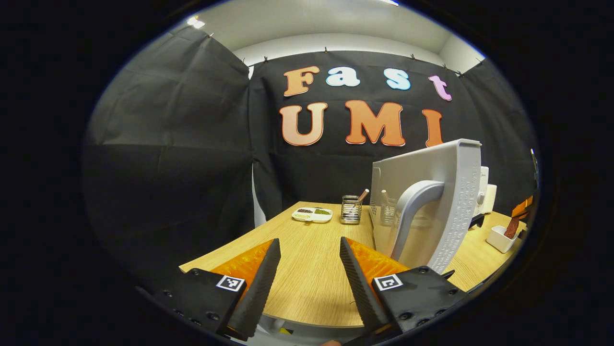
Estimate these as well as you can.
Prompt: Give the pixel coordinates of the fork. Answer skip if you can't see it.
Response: skip

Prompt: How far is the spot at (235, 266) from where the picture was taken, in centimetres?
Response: 8.7 cm from the camera.

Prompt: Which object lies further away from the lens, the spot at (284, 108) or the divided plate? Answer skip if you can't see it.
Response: The spot at (284, 108) is the more distant one.

